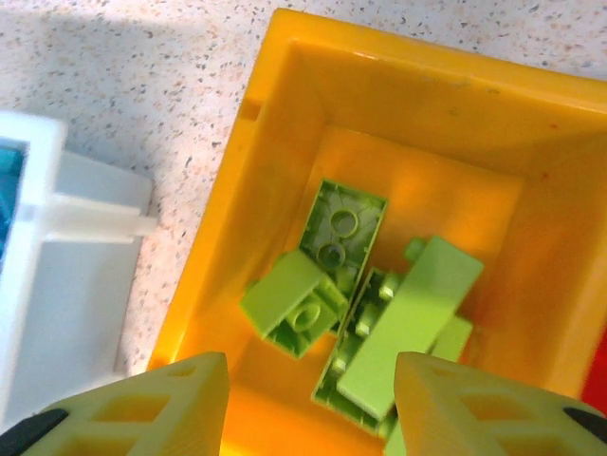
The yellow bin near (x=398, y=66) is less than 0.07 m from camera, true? no
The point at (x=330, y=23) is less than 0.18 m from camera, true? yes
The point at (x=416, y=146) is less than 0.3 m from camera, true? yes
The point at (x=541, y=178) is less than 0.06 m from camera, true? no
